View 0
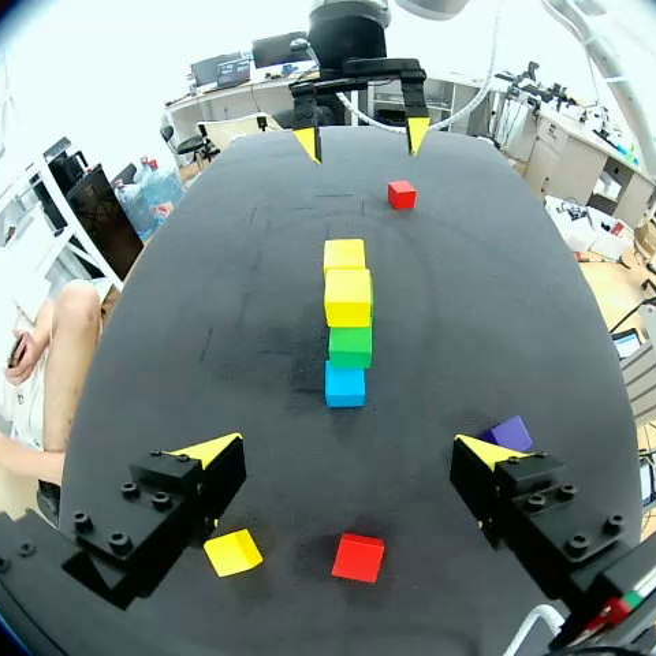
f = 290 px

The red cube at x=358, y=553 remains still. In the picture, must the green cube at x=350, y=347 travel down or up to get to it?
down
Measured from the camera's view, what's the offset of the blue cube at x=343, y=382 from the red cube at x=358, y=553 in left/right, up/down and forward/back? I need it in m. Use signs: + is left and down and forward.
(+0.010, -0.112, +0.066)
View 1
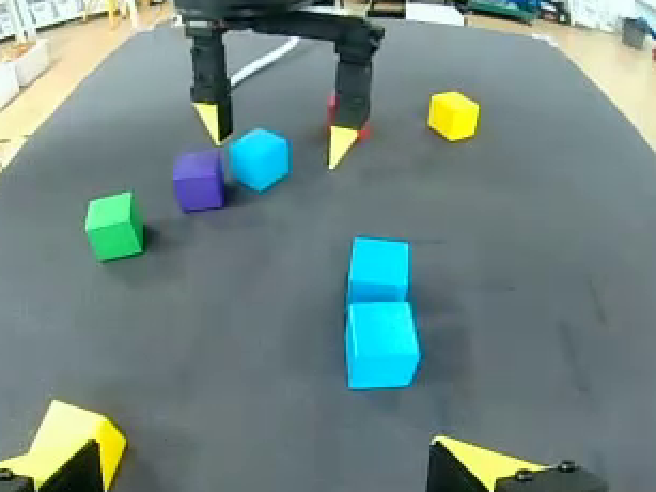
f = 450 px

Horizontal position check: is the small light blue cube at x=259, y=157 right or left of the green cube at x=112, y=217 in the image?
right
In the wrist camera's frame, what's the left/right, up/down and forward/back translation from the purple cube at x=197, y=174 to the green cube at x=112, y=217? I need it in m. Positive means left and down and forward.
(+0.050, +0.031, -0.022)
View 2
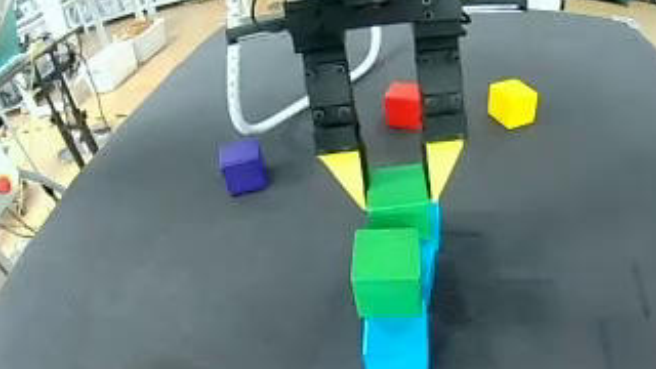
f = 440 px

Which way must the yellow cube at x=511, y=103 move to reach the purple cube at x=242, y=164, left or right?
left
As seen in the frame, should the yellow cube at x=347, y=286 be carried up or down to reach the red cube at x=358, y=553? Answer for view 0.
down
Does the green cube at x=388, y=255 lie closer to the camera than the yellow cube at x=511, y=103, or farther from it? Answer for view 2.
closer
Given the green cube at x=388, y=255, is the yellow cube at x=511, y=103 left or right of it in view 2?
right
